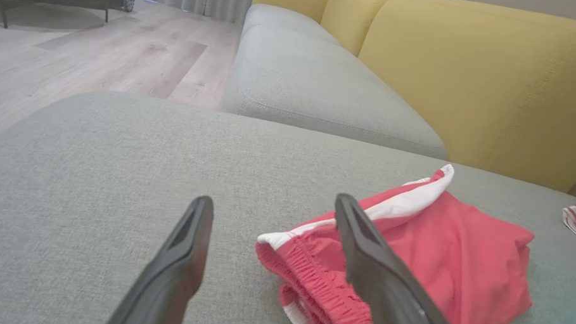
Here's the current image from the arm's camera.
the surface at <283, 74> z distance from camera: 814 millimeters
the surface at <172, 199> z-depth: 276 millimeters
the surface at <272, 46>-the surface at <96, 25> closer to camera: the surface at <272, 46>
the surface at <112, 16> camera depth: 2358 millimeters
